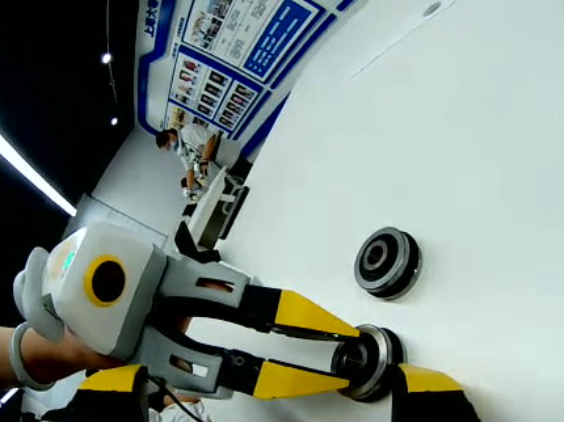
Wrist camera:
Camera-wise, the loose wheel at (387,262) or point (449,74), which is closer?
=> loose wheel at (387,262)
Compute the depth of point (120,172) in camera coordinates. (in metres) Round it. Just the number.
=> 3.95
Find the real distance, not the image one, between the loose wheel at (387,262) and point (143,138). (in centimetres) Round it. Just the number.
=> 483
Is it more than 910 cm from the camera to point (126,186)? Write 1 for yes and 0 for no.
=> 0
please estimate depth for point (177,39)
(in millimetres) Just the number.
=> 2351
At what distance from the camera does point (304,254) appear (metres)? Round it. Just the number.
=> 0.28
